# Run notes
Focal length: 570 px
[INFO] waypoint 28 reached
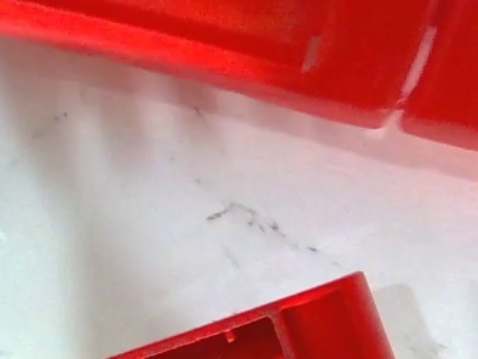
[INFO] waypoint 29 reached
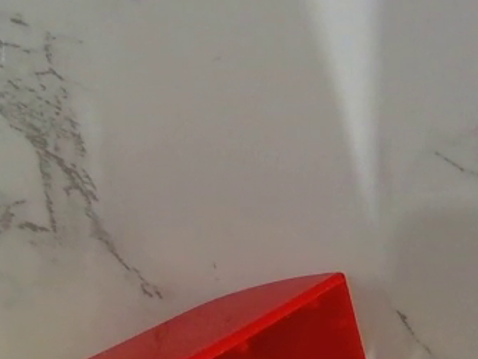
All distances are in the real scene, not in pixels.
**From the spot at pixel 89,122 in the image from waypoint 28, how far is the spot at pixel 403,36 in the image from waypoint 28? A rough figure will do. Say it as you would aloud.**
Seven centimetres.

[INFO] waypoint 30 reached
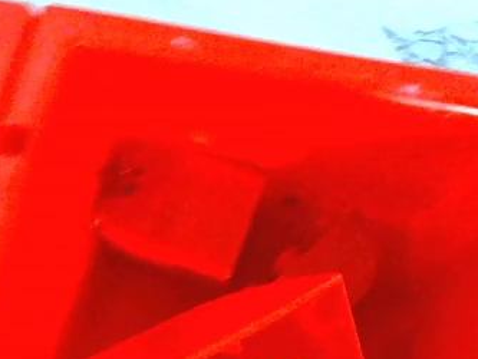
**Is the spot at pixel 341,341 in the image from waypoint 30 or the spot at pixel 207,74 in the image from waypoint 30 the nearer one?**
The spot at pixel 341,341 in the image from waypoint 30.

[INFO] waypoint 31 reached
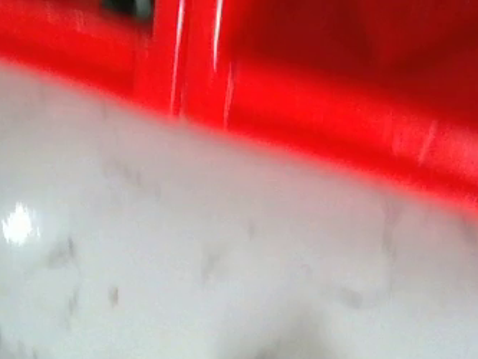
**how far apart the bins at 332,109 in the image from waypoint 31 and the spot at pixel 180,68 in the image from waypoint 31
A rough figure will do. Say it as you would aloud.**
Five centimetres.

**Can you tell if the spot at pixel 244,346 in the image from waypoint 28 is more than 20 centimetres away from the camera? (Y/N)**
N.

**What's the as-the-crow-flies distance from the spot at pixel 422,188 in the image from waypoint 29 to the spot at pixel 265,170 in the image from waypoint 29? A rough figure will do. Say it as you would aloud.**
Three centimetres.

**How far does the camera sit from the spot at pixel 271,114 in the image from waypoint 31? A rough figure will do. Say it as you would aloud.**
Seventeen centimetres.

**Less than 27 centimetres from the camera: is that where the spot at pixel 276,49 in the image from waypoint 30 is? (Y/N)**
Y.

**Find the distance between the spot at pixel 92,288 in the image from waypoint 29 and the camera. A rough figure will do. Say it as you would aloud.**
Nine centimetres.

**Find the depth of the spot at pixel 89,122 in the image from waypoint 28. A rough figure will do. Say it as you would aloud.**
Thirteen centimetres.

